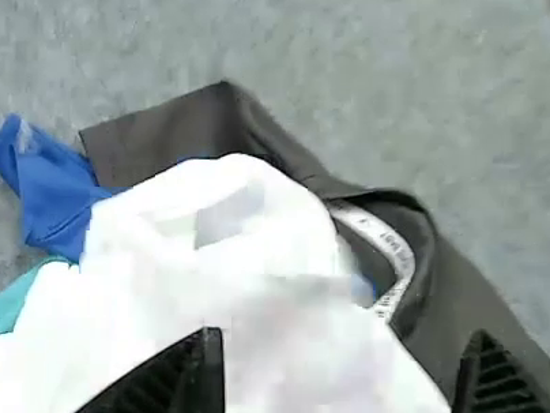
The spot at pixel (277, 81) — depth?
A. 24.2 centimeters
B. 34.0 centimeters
B.

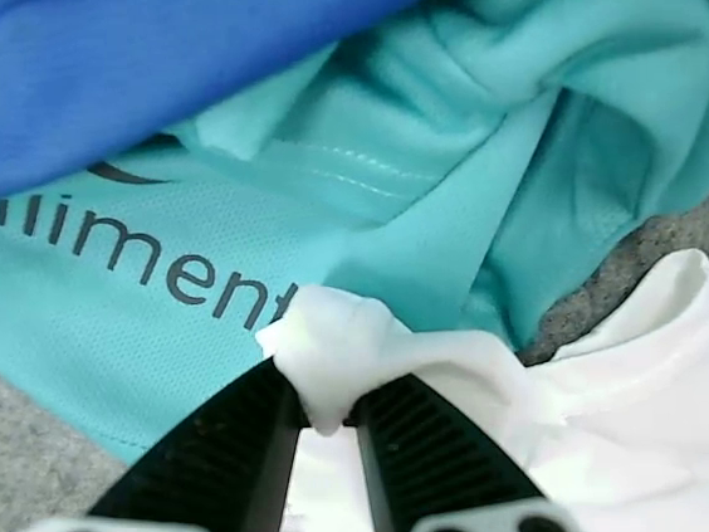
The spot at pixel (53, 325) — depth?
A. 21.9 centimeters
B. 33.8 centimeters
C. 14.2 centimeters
C.

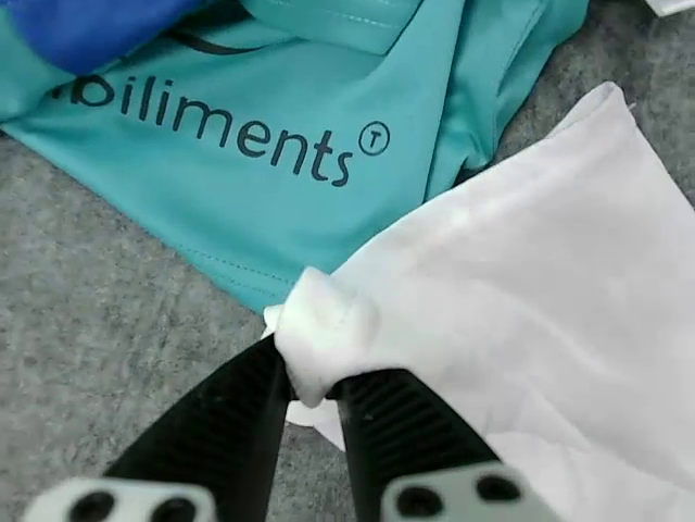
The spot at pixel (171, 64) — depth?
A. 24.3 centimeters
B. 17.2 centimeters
B.

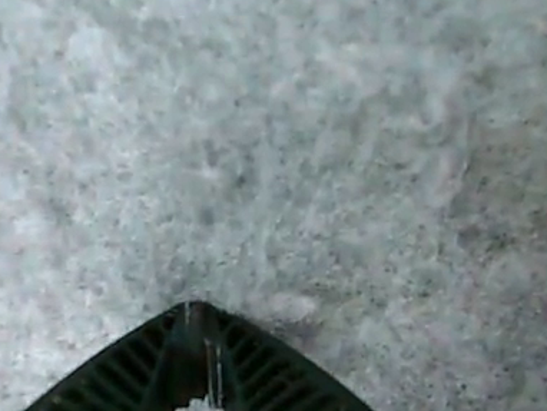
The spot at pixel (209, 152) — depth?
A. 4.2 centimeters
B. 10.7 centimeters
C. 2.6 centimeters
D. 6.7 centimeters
B.

